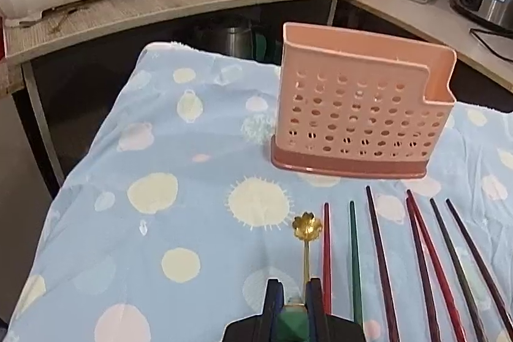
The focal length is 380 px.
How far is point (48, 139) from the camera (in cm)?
60.8
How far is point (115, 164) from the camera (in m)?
0.372
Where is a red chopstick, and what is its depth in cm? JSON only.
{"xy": [437, 265], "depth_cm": 34.1}
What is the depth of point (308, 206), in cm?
37.8
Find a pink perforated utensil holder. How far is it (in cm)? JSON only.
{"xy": [366, 102], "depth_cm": 35.2}
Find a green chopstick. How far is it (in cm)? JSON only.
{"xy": [355, 268], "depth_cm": 33.0}
